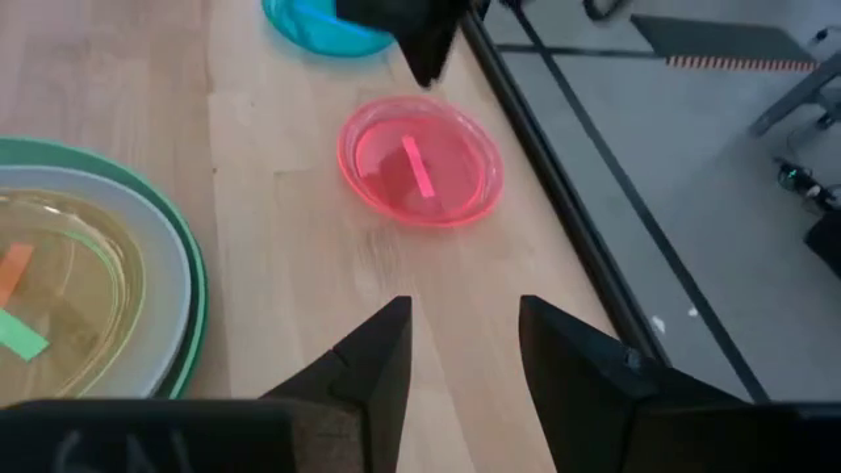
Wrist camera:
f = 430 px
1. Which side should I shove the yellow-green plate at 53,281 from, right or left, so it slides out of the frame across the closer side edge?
right
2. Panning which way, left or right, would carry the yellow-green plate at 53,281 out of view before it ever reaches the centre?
right
